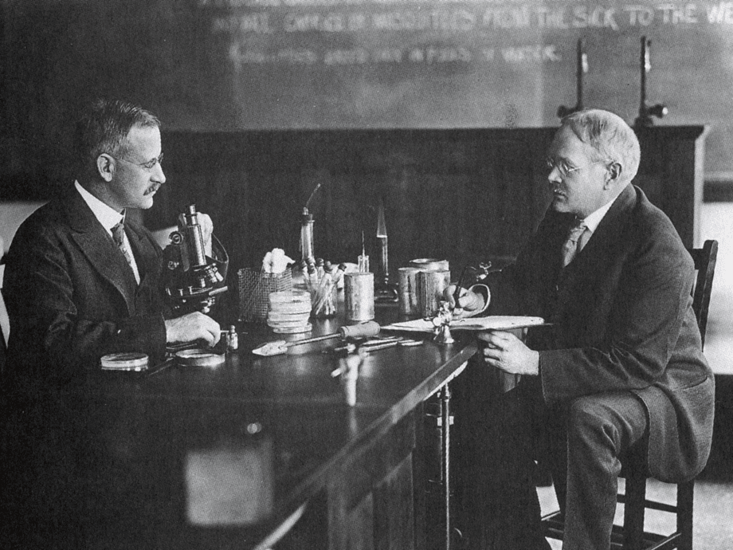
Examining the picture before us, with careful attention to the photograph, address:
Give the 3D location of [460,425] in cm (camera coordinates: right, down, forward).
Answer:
(29, 46, 256)

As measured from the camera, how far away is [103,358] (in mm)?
1760

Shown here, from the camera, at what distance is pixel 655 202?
374 cm

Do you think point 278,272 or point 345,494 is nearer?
point 345,494

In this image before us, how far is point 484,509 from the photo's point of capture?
2489 millimetres

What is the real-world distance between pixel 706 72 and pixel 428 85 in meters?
2.06

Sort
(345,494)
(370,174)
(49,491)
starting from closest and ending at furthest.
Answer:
(49,491), (345,494), (370,174)

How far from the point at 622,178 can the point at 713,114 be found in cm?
447

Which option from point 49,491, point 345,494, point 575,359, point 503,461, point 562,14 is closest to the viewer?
point 49,491

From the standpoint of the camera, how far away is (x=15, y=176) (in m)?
5.58

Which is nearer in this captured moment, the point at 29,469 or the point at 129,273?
the point at 29,469

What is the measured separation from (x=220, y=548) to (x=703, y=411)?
5.51 feet

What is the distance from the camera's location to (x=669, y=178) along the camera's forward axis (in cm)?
369

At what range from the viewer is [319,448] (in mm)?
1210

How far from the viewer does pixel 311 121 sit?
20.6 feet

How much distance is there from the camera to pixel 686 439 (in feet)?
7.15

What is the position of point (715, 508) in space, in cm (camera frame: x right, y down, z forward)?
(130, 87, 313)

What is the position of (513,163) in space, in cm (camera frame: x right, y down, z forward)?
(69, -52, 391)

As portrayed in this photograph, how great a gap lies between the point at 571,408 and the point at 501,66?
185 inches

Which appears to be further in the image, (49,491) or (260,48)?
(260,48)

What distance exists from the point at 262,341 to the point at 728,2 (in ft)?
16.3

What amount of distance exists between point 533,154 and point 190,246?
7.17 feet

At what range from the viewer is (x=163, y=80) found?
5.72 meters
